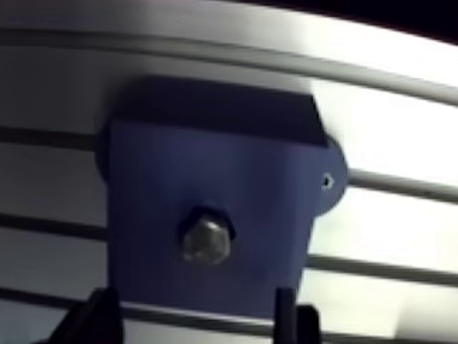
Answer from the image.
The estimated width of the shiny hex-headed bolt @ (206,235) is 0.018 metres.
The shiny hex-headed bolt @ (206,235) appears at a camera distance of 0.184 metres.
